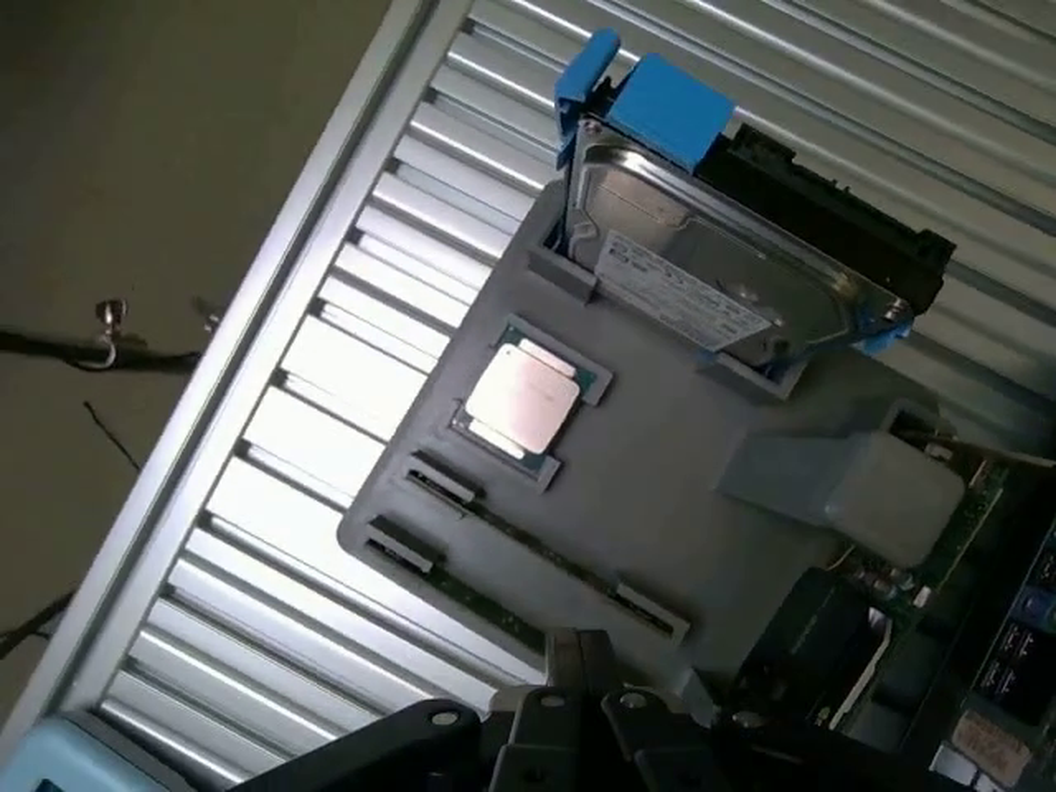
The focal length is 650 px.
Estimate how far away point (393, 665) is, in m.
0.317
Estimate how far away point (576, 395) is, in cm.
29.6
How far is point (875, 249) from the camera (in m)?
0.159
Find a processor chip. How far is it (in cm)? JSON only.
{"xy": [522, 396], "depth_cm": 29.5}
